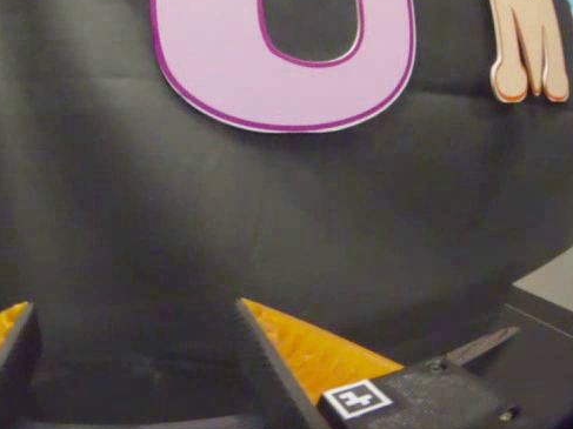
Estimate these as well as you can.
**Depth reading at pixel 321,382?
A. 10.2 cm B. 15.8 cm**
A

**Depth reading at pixel 64,339?
A. 6.6 cm B. 65.7 cm C. 30.5 cm D. 14.1 cm**
C

**Depth reading at pixel 352,286?
A. 13.3 cm B. 26.8 cm C. 38.0 cm D. 18.9 cm**
C

**Depth reading at pixel 331,287?
A. 5.1 cm B. 19.1 cm C. 9.9 cm D. 37.1 cm**
D

**Depth reading at pixel 364,281?
A. 83.9 cm B. 38.3 cm C. 17.5 cm**
B

